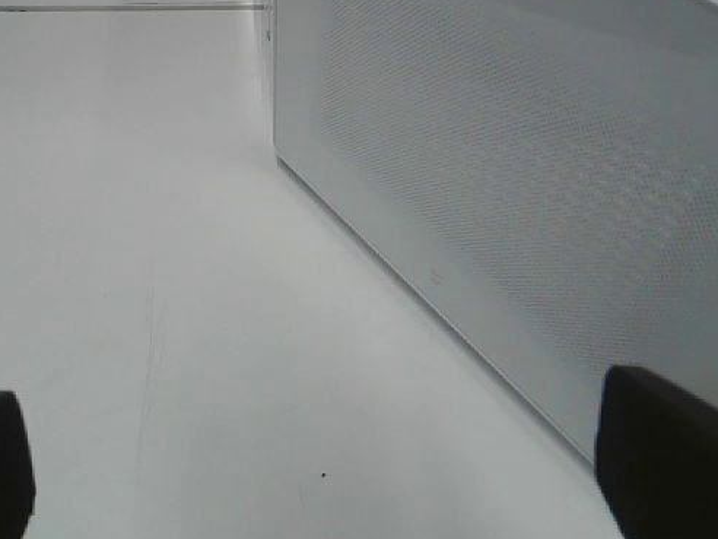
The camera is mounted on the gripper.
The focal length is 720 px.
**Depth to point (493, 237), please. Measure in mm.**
380 mm.

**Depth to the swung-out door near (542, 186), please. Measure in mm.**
336 mm.

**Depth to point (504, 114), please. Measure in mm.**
335 mm.

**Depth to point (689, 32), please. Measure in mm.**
248 mm.

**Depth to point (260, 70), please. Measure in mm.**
627 mm.

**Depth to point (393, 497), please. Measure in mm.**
385 mm.

